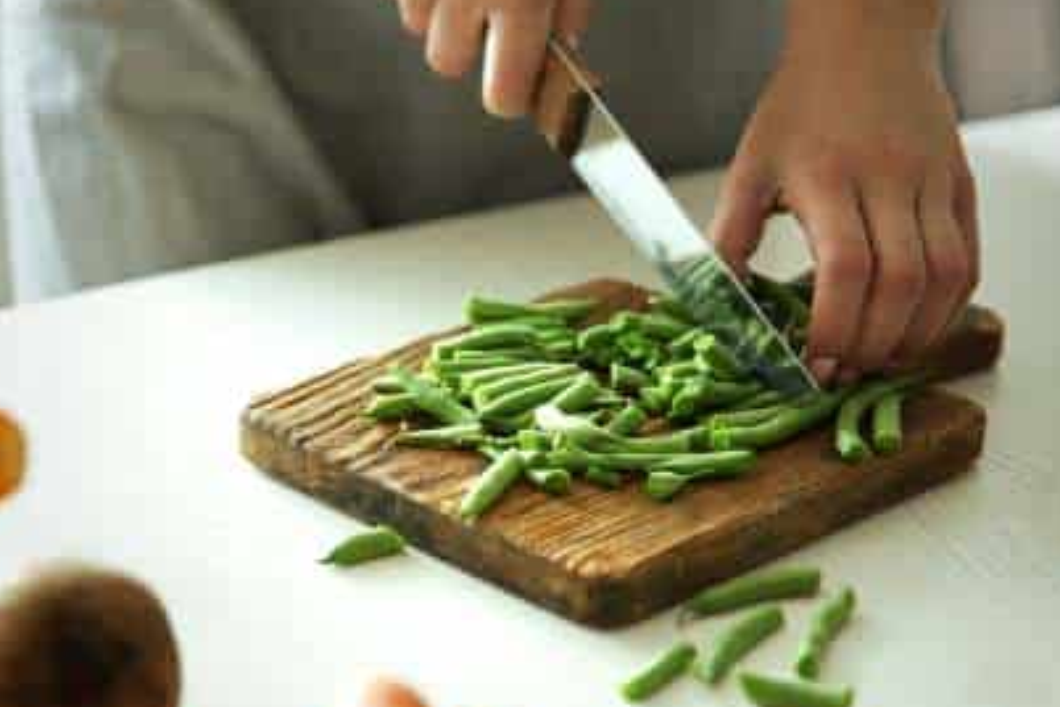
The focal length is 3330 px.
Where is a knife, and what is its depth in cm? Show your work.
Pixel: (660, 222)
Edge pixels: (547, 69), (795, 394)
Size in pixels = sqrt((795 - 547)^2 + (394 - 69)^2) = 409 px
True size: about 15.5 cm
Depth = focal length * true size / size in pixels = 3330 * 15.5 / 409 = 126.2 cm
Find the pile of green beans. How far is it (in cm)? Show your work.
Pixel: (618, 399)
Edge pixels: (370, 399), (918, 383)
Size in pixels = sqrt((918 - 370)^2 + (399 - 383)^2) = 548 px
True size: about 20.3 cm
Depth = focal length * true size / size in pixels = 3330 * 20.3 / 548 = 123.4 cm
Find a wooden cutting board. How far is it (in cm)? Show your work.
Pixel: (602, 523)
Edge pixels: (259, 465), (976, 455)
Size in pixels = sqrt((976 - 259)^2 + (465 - 455)^2) = 717 px
True size: about 25.2 cm
Depth = focal length * true size / size in pixels = 3330 * 25.2 / 717 = 117.0 cm
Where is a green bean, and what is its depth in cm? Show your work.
Pixel: (755, 589)
Edge pixels: (684, 608), (818, 573)
Size in pixels = sqrt((818 - 684)^2 + (608 - 573)^2) = 138 px
True size: about 4.7 cm
Depth = focal length * true size / size in pixels = 3330 * 4.7 / 138 = 113.4 cm
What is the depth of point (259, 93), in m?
1.483
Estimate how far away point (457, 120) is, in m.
1.526
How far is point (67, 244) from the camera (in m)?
1.505
